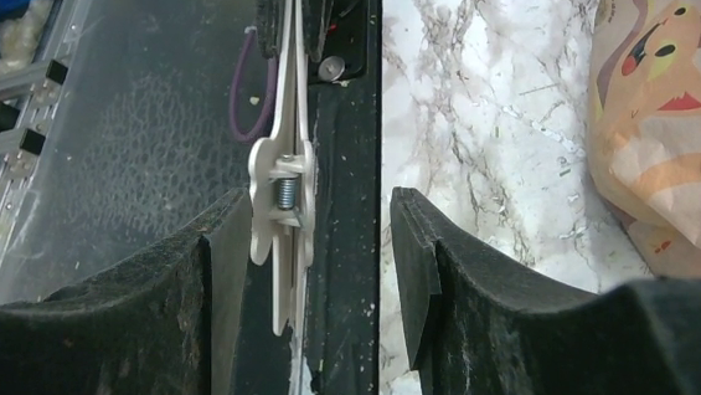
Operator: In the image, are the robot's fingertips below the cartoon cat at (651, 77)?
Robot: yes
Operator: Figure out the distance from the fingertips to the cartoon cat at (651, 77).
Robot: 20.7 centimetres
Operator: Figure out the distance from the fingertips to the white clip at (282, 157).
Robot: 2.4 centimetres
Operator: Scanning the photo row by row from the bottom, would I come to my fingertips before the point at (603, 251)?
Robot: no
